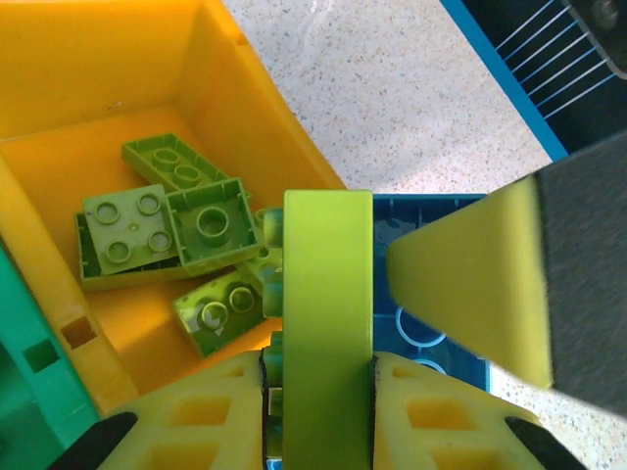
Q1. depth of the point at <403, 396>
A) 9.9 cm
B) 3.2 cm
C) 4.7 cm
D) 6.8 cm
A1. D

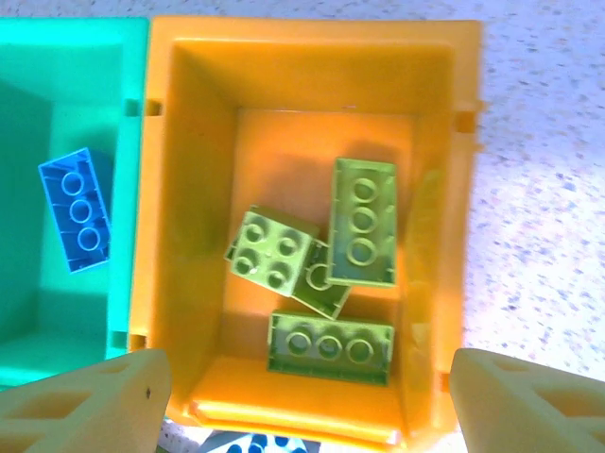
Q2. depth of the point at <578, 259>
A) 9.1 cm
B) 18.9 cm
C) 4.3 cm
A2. B

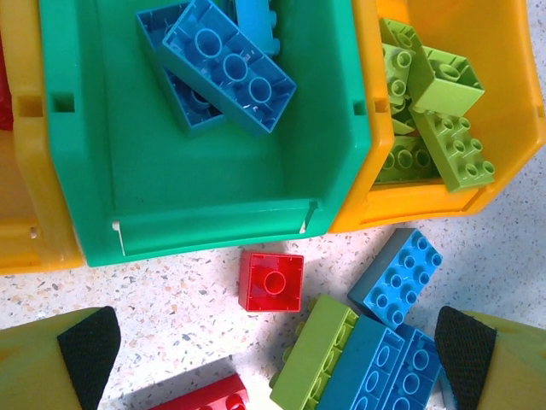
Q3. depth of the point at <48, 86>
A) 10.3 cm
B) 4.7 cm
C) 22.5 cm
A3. A

